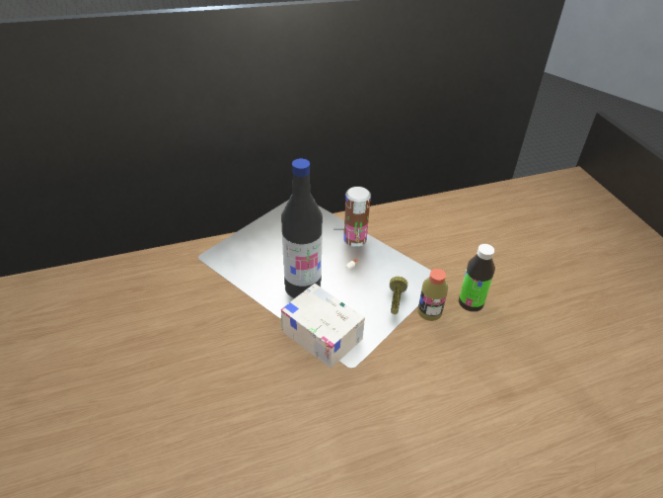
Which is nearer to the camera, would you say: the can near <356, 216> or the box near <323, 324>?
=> the box
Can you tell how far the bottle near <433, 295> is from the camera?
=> 102.7cm
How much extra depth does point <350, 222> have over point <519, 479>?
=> 34.5cm
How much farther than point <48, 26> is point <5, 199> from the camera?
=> 20.7cm
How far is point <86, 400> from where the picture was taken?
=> 93.4cm
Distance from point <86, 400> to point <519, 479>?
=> 71.7cm
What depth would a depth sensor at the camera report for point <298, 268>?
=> 104.9cm
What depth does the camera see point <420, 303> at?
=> 106.6cm
